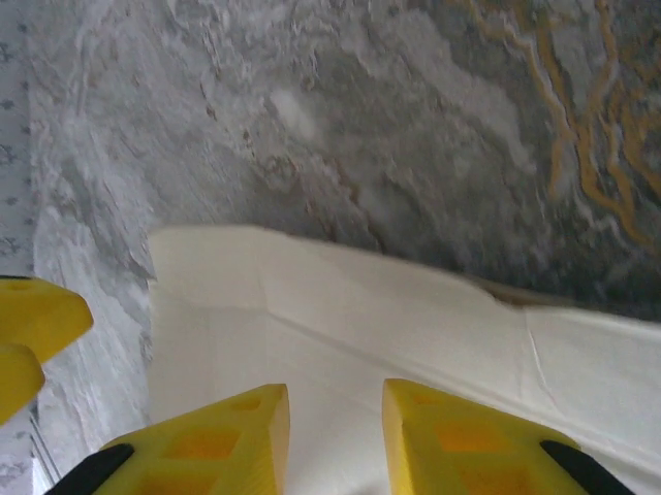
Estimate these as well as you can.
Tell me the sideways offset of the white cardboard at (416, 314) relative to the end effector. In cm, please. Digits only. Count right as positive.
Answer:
2.6
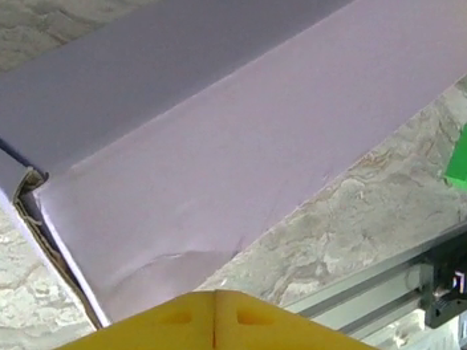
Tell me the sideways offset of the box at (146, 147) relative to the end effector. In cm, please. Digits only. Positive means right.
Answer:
-1.4
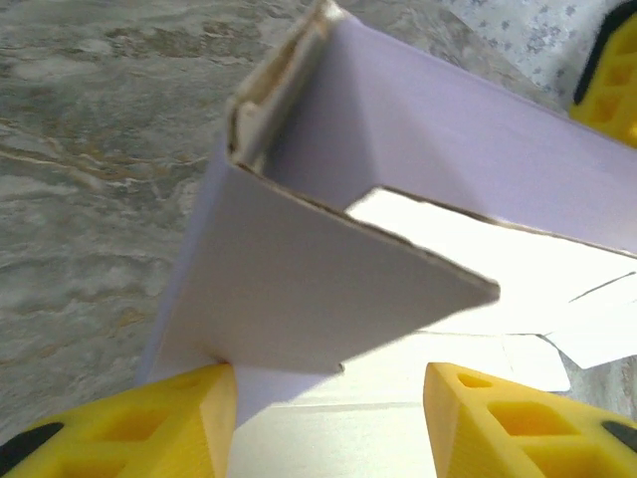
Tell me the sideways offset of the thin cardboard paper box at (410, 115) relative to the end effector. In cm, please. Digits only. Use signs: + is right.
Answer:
1.2
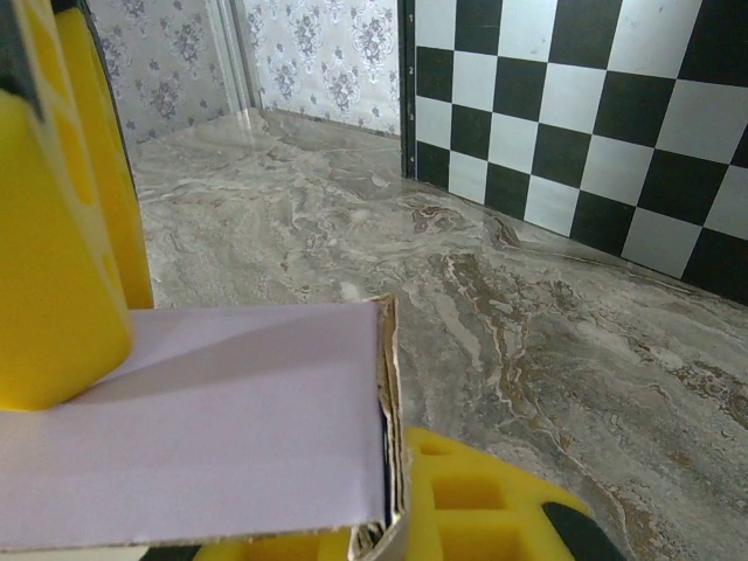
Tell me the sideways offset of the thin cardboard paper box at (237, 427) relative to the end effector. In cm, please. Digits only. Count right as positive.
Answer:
-1.8
